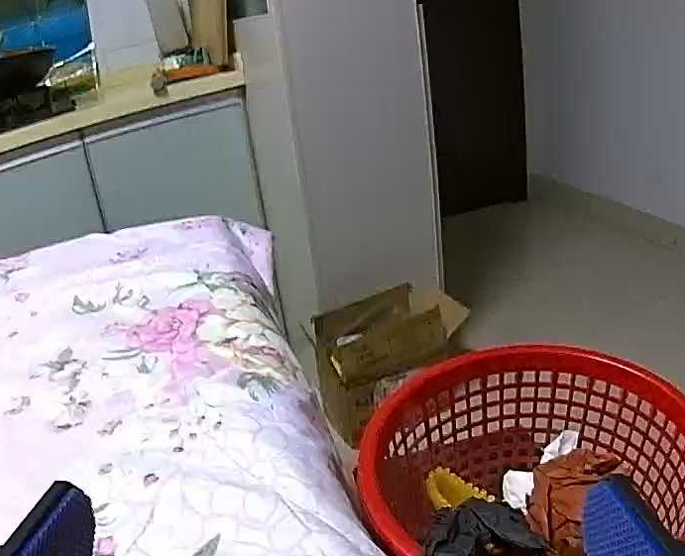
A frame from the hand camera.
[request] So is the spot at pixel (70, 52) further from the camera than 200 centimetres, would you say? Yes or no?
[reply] no
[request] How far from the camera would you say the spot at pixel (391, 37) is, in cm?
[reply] approximately 118.2 centimetres
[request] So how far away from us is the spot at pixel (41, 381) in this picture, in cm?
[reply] approximately 40.3 centimetres
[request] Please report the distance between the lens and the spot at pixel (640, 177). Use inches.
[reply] approximately 81.5 inches
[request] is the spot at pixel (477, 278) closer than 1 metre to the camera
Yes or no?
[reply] no
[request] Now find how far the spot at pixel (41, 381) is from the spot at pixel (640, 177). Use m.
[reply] approximately 2.181 metres
